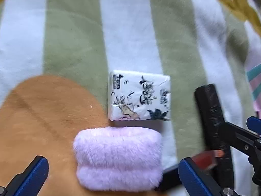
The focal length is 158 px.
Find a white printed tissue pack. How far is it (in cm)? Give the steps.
Pixel: (139, 96)
Endpoints: (139, 120), (139, 72)
Apparent size = 120 - 72 = 48 px
Actual size ≈ 4.5 cm
Depth = focal length × actual size / apparent size = 158 × 4.5 / 48 = 14.8 cm
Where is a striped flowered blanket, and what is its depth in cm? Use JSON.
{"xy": [73, 41], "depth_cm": 15.7}
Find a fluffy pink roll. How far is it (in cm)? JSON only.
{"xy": [118, 159], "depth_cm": 11.9}
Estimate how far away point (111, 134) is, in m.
0.131
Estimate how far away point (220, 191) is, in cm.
6.5
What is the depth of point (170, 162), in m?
0.166
